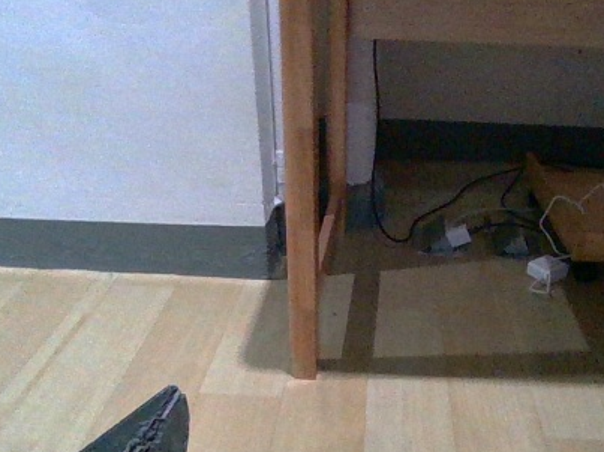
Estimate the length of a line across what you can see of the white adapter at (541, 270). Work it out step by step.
Real size ≈ 8.0 cm
Endpoints: (526, 270), (568, 270)
Apparent size = 568 - 526 = 42 px
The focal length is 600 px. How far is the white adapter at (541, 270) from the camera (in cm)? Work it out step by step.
Distance from the camera = focal length * real size / apparent size = 600 * 8.0 / 42 = 114.3 cm
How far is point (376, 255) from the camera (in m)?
1.198
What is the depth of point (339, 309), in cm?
103.1
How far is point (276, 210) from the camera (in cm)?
117.8
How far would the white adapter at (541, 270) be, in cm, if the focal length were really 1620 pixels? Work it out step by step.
Distance from the camera = focal length * real size / apparent size = 1620 * 8.0 / 42 = 308.6 cm
